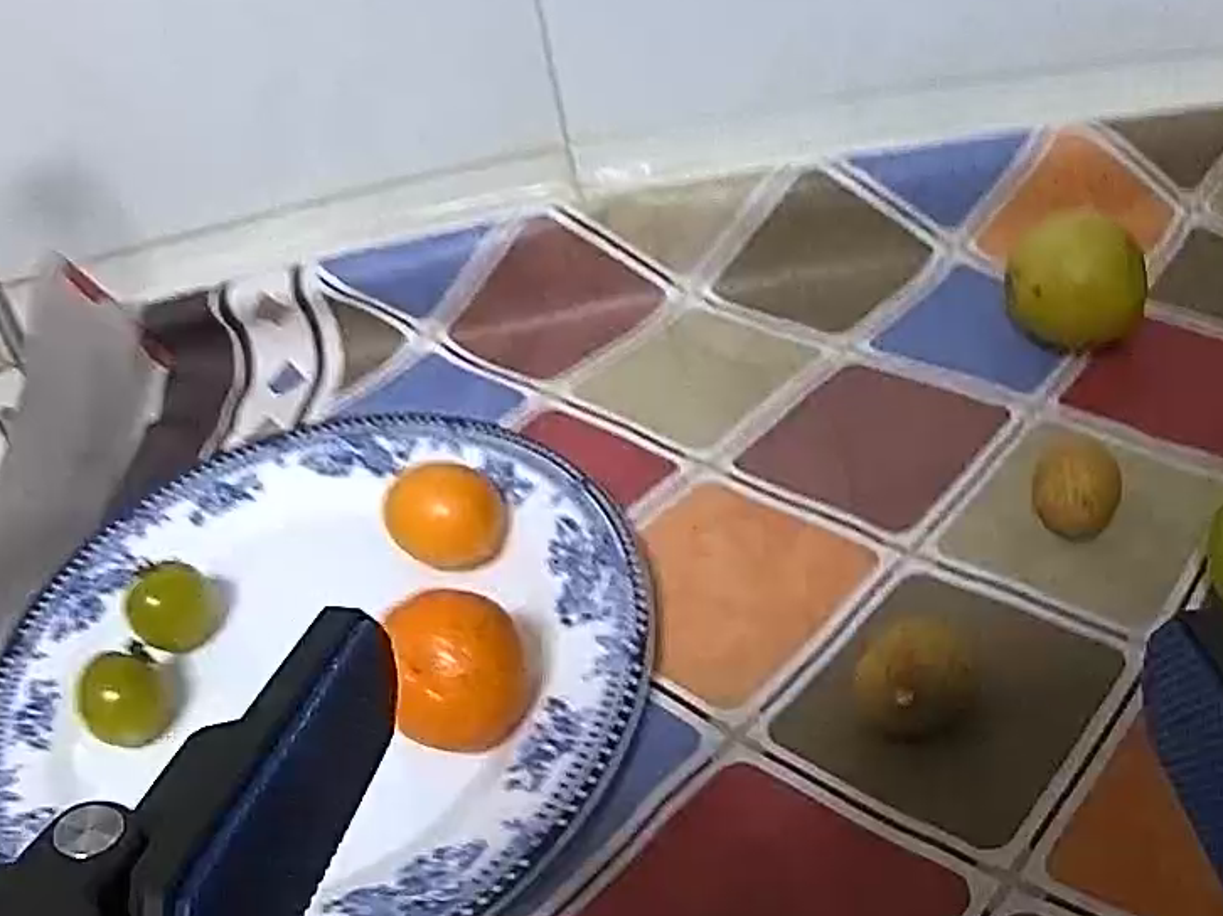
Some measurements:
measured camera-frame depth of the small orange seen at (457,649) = 0.227 meters
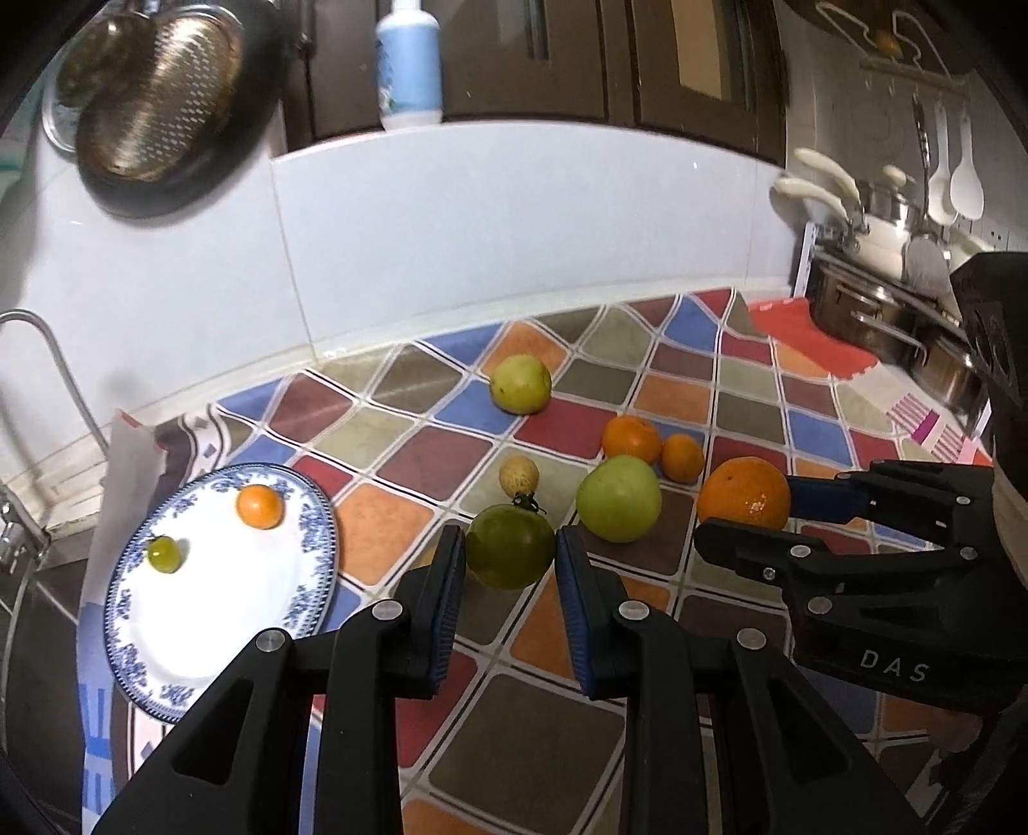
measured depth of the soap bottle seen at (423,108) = 0.254 meters
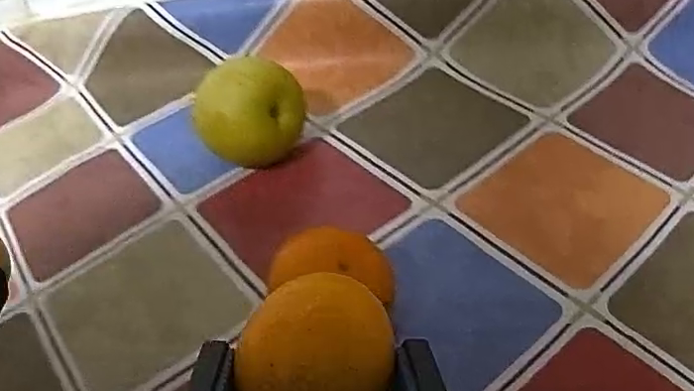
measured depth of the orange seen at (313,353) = 0.107 meters
